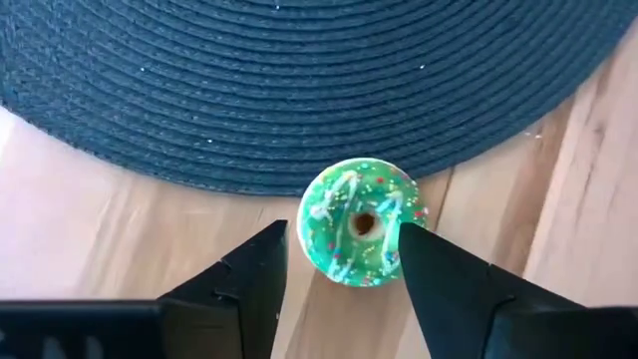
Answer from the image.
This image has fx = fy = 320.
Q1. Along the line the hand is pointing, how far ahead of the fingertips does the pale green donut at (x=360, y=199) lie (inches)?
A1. 0.4

